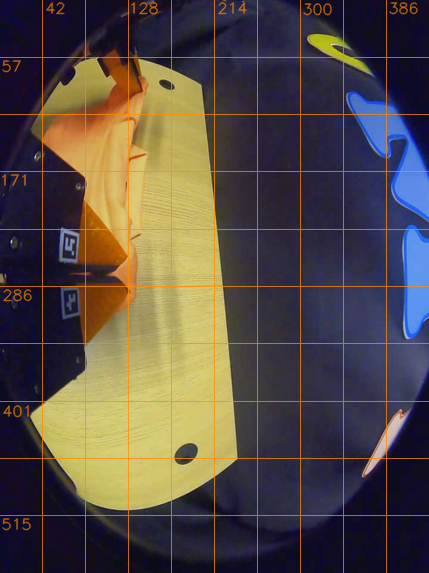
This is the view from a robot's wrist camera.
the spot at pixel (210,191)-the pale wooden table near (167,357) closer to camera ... The pale wooden table near (167,357)
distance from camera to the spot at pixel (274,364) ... 28.9 centimeters
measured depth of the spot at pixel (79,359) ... 6.2 centimeters
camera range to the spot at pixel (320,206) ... 21.3 centimeters
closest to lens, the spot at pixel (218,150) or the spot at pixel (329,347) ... The spot at pixel (329,347)
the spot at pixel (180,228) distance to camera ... 31.4 centimeters
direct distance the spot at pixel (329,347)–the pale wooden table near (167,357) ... 27.4 centimeters
